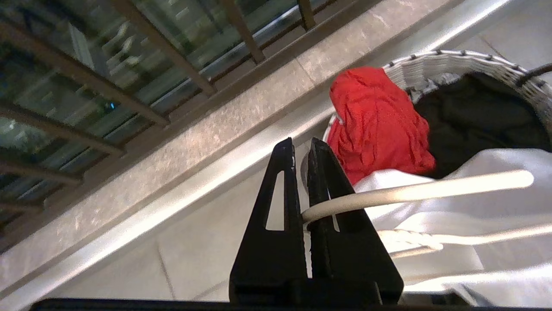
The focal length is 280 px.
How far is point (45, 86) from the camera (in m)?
0.455
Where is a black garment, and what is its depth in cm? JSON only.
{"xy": [480, 117], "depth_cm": 45.6}
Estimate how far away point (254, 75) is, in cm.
62.6
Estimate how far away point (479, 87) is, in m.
0.476
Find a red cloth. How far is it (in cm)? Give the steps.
Location: (378, 141)
Opposite edges: (368, 67), (383, 168)
Size in the image = sqrt((383 - 368)^2 + (168 - 67)^2) = 102 px
Real size ≈ 18.2 cm
Depth = focal length * real size / size in the image = 280 * 18.2 / 102 = 50.0 cm
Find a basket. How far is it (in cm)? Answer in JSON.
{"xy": [411, 69], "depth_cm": 54.0}
